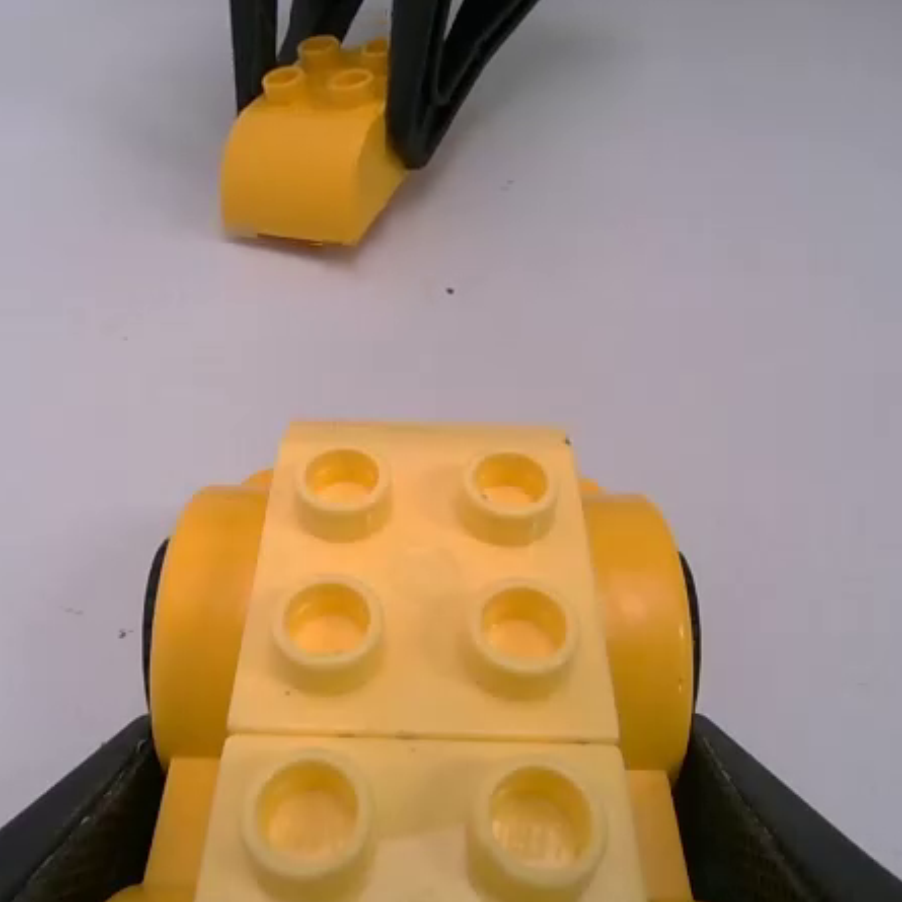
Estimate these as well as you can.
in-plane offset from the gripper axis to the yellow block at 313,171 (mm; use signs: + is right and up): -19, 58
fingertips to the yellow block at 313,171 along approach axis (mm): 105
